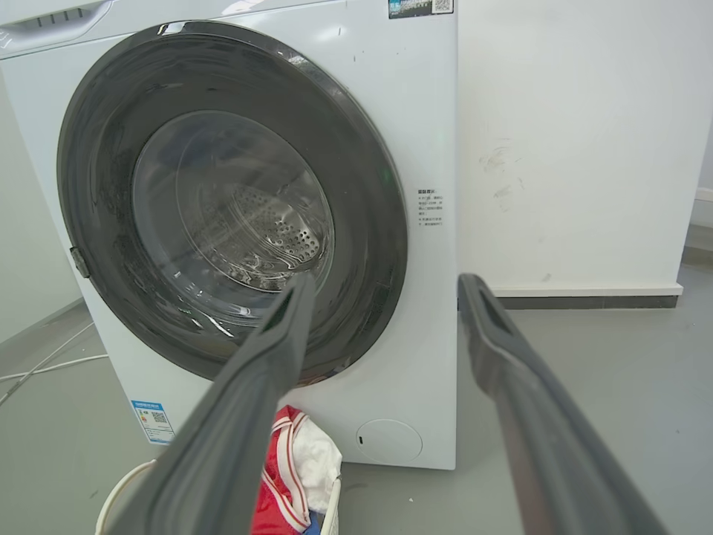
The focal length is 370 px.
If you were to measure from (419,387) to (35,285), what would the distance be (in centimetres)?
134.1

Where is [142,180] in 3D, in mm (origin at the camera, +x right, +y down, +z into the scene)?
(-304, -124, 534)

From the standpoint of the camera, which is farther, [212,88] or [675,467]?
[675,467]

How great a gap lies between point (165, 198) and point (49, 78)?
0.649ft

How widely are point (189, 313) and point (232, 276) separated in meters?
0.085

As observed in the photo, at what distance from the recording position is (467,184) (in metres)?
0.991

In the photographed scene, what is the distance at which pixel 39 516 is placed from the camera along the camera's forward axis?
67.8 centimetres

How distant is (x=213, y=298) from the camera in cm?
60.7

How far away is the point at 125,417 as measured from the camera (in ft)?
2.947

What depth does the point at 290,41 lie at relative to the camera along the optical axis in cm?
40.3

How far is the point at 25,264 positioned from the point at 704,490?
5.917ft

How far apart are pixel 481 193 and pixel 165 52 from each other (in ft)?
2.683

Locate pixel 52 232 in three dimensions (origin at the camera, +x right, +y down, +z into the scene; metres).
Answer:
(-1.037, -0.121, 1.284)

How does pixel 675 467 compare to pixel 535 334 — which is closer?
pixel 675 467

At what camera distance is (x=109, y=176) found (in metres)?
0.508

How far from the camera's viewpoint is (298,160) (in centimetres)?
46.6

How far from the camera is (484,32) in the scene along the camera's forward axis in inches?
33.42

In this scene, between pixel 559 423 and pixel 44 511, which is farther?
pixel 44 511

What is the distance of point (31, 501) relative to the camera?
71.2 centimetres

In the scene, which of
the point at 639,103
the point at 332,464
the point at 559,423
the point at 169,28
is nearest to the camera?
the point at 559,423

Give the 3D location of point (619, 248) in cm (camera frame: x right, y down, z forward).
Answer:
(74.0, -5.4, 98.4)

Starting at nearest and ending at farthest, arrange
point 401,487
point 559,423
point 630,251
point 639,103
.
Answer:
point 559,423 → point 401,487 → point 639,103 → point 630,251

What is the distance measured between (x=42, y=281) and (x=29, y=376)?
325 mm
